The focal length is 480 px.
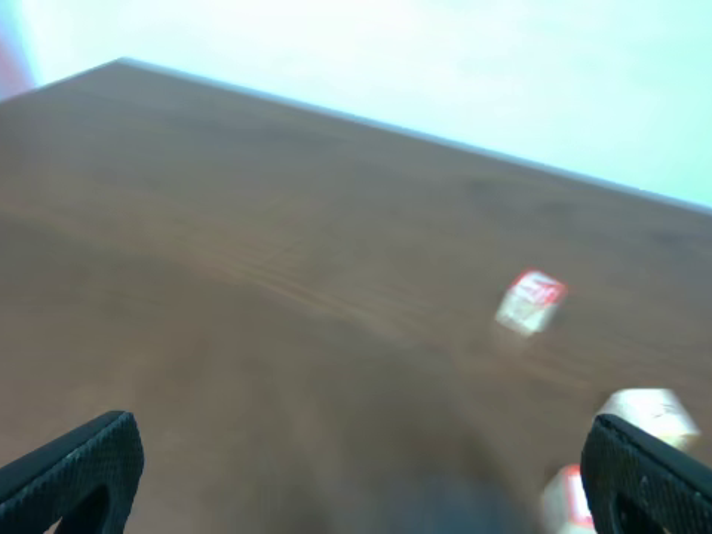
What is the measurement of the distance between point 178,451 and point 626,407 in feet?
0.830

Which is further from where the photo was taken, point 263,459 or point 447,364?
point 447,364

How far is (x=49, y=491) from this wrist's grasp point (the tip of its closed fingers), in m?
0.051

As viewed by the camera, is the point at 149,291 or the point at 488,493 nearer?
the point at 488,493

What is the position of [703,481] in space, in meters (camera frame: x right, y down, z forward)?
(0.049, 0.030, 0.067)

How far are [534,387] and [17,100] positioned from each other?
0.624 m

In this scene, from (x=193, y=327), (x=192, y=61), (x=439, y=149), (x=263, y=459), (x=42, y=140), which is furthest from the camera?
(x=192, y=61)

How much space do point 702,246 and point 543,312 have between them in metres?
0.266

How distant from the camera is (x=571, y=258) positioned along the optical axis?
0.441 m

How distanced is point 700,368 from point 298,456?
0.300 m

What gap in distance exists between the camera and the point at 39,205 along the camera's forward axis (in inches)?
15.92

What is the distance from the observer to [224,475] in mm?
248

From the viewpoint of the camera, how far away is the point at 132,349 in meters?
0.302

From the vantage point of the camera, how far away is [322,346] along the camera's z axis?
1.061 feet

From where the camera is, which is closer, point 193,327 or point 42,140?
point 193,327

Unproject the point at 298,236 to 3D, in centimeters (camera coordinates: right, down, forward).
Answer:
(-4.9, -2.6, 41.6)

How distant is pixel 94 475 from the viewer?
0.268 feet

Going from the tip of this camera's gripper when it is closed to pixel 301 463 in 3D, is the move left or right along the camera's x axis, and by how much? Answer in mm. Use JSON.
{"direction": "left", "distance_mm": 29}

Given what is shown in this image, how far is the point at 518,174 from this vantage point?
56.4 centimetres

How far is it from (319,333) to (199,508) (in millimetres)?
133

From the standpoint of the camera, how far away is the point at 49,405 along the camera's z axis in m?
0.265

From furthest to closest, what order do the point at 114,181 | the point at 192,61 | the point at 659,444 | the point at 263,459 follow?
the point at 192,61, the point at 114,181, the point at 263,459, the point at 659,444

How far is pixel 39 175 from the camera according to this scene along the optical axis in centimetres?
43.8

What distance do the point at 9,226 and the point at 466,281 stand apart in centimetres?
36.8

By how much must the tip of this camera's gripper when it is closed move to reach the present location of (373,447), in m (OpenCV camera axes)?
(0.010, 0.067, 0.175)

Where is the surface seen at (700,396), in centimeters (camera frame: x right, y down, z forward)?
(23.9, 9.0, 33.0)

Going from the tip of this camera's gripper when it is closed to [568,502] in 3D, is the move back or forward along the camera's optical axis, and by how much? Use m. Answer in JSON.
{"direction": "forward", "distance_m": 0.138}
